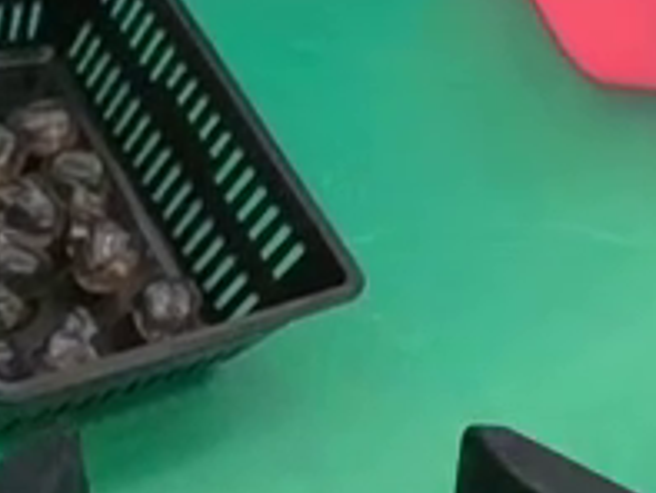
From the viewpoint of this photo, the point at <28, 338> is 0.275 m away.
In camera coordinates, the point at <101, 388> has a depth of 0.255 m.
The point at <198, 204> has a depth from the camera of 0.304 m.
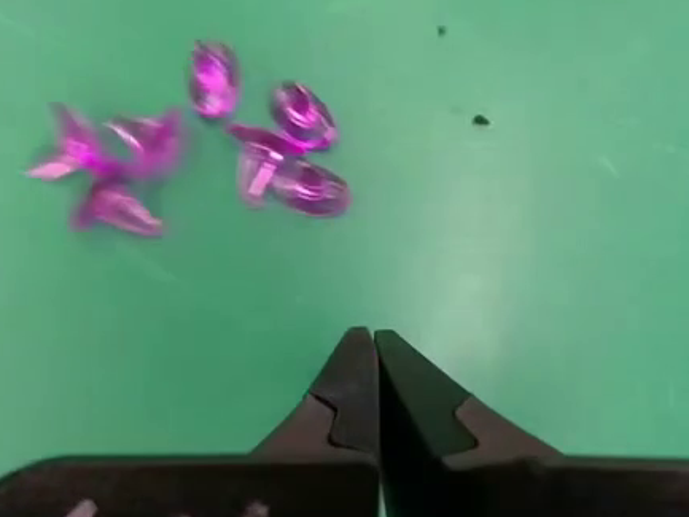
From the viewpoint of this photo, the point at <627, 213> is 0.156 m away.
In camera coordinates, the point at <462, 355> has a depth of 0.147 m.
The point at <451, 110> has a depth from the camera of 0.157 m.
